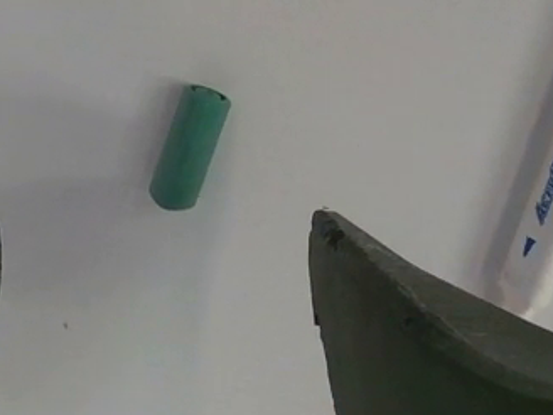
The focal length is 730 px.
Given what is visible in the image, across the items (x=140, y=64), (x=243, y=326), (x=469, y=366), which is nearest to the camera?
(x=469, y=366)

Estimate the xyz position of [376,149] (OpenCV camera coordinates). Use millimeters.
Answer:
(23, -14, 181)

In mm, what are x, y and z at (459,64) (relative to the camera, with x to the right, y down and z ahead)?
(41, -33, 172)

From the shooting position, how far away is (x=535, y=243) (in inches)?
7.14

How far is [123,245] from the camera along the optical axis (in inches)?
7.64

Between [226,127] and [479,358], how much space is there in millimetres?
110

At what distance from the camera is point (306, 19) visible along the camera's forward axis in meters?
0.169

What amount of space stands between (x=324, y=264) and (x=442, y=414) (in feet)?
0.184

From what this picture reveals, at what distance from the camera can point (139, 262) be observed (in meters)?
0.196

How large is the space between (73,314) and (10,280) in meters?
0.020

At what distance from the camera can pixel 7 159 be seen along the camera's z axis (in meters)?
0.186

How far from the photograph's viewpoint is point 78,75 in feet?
0.579

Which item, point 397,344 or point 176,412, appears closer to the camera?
point 397,344

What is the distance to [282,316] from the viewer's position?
19.9 cm

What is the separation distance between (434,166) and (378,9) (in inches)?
1.58

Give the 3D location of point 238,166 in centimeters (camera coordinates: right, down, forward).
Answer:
(-1.0, -1.1, 18.4)

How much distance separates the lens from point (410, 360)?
3.73 inches

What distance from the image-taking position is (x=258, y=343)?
0.665 ft

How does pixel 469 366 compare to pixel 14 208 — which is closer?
pixel 469 366

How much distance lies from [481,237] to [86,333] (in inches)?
4.29

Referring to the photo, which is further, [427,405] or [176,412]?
[176,412]

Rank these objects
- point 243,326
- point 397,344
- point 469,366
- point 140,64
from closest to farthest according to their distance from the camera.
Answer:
point 469,366 → point 397,344 → point 140,64 → point 243,326

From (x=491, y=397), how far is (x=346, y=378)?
0.178 feet
